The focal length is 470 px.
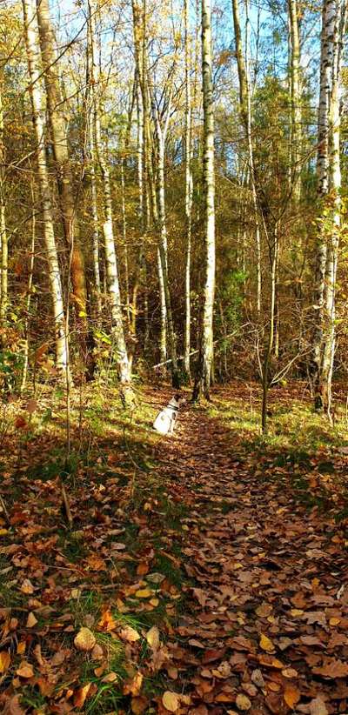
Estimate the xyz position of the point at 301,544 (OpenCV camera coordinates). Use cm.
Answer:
(119, 176, 439)

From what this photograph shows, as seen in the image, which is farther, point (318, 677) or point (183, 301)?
point (183, 301)

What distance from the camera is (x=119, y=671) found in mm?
2641

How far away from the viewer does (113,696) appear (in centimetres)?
247

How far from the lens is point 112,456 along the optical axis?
6.01m

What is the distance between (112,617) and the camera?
3.07m

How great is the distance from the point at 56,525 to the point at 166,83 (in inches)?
603

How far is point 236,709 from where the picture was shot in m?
2.54

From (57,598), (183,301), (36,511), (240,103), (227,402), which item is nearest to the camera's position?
(57,598)

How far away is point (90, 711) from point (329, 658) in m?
1.42

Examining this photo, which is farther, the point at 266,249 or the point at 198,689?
the point at 266,249

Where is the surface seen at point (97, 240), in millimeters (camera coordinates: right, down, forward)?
(-2129, -3236, 12953)

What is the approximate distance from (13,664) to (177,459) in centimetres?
442

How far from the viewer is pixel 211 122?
1009 centimetres

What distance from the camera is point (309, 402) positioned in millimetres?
10047

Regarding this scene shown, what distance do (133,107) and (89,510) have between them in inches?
725

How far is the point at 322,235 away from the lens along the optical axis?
7.07 meters

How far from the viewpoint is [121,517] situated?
181 inches

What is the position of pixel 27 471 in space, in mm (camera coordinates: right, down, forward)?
(-1632, 1264, 5215)

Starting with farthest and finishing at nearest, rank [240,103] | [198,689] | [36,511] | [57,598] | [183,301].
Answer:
1. [183,301]
2. [240,103]
3. [36,511]
4. [57,598]
5. [198,689]

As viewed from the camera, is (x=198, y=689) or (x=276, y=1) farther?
(x=276, y=1)

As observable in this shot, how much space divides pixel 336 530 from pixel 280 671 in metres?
1.95

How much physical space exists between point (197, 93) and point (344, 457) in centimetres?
1604
